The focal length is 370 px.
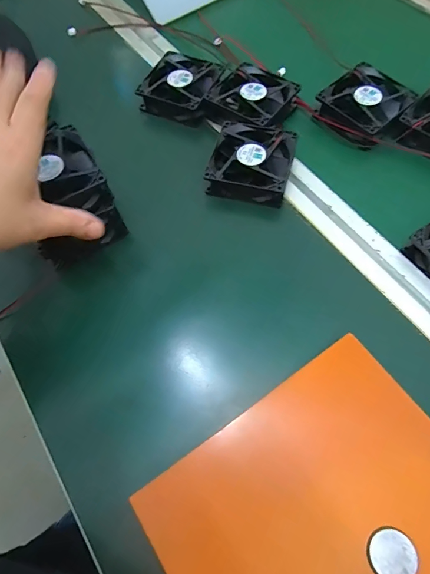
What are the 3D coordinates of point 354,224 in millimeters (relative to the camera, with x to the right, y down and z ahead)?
(134, -60, 359)

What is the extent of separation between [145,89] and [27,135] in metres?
0.22

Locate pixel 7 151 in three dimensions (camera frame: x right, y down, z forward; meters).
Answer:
(-0.132, -0.086, 0.238)

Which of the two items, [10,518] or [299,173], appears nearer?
[299,173]

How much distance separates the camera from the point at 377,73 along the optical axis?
41.9 cm

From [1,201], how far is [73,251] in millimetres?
124

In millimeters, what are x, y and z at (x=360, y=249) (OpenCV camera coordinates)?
(136, -35, 349)

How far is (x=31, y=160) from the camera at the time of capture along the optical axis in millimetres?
253

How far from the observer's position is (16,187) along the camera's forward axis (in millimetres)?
243

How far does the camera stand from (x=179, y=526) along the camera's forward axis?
0.24 m

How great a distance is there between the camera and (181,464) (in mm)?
259

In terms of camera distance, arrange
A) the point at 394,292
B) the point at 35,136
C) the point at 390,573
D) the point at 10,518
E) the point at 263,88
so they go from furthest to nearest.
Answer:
1. the point at 10,518
2. the point at 263,88
3. the point at 394,292
4. the point at 35,136
5. the point at 390,573

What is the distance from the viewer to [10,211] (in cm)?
24.2

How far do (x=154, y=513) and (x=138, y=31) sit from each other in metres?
0.58

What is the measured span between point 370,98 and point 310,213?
0.15 m

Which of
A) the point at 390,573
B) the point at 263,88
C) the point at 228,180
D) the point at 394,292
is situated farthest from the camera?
the point at 263,88

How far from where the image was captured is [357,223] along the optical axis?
0.36 meters

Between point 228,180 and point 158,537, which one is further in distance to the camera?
point 228,180

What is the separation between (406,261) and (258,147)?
179mm

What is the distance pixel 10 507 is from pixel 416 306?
2.960 feet

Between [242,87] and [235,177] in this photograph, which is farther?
[242,87]

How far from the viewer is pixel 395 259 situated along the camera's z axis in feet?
1.13

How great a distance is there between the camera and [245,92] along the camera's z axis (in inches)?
16.25
